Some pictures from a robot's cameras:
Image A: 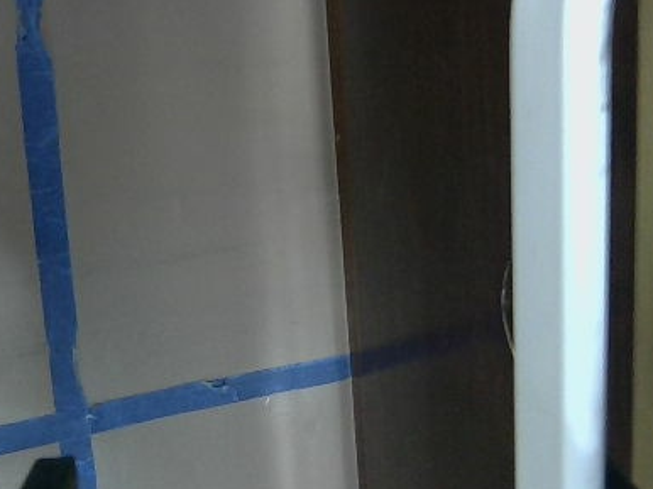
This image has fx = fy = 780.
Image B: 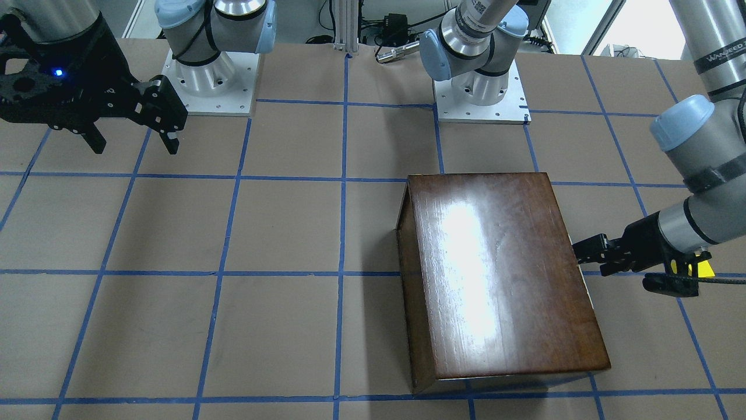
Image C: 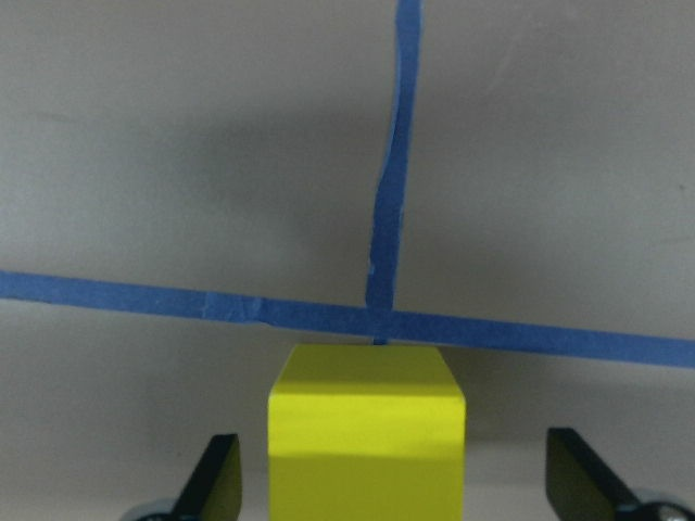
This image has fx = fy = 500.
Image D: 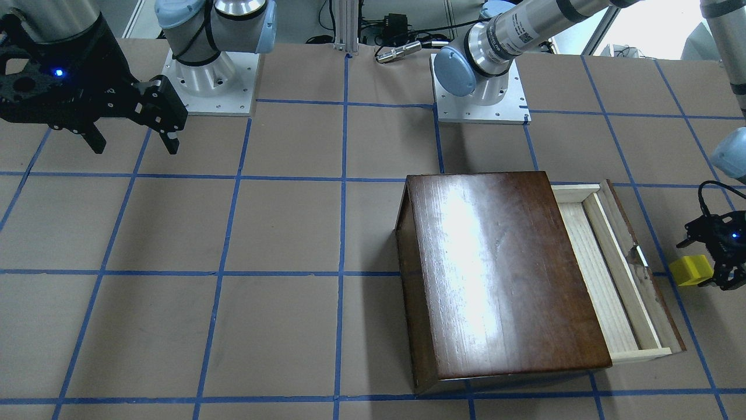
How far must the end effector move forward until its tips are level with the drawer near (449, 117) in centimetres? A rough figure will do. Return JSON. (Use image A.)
{"result_cm": 5}
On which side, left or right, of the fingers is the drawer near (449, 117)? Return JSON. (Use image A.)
{"result": "right"}
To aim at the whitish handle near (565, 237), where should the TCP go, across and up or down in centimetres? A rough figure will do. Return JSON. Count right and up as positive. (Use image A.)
{"right_cm": 4, "up_cm": 5}
